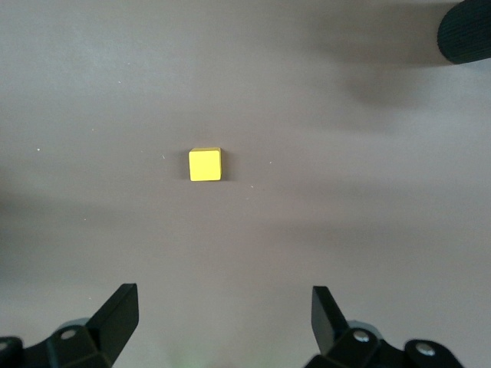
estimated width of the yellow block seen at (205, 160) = 5.0 centimeters
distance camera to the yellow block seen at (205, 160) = 48.6 centimeters
